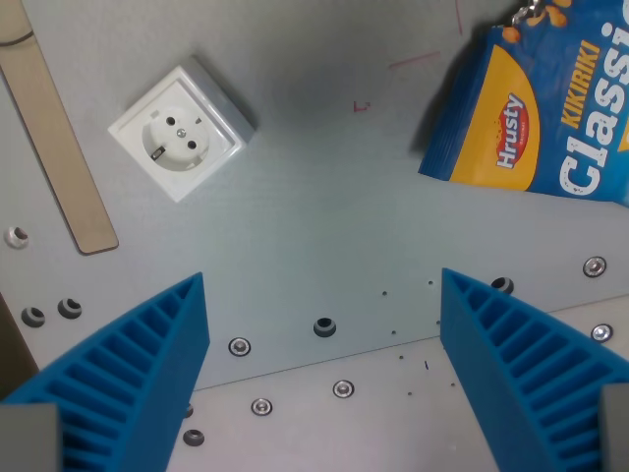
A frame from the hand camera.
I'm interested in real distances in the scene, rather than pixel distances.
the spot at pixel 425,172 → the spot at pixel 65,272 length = 11.0 inches
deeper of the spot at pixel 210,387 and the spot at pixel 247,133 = The spot at pixel 210,387
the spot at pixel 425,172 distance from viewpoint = 16.0 inches
